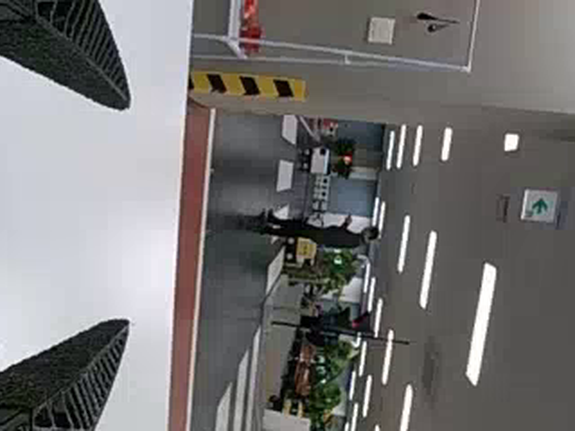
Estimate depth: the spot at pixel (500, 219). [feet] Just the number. 12.5
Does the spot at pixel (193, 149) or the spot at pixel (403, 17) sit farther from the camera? spot at pixel (193, 149)
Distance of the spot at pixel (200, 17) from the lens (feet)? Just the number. 6.9
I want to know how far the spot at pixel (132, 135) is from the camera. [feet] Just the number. 1.4
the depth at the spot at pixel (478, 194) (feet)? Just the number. 15.1
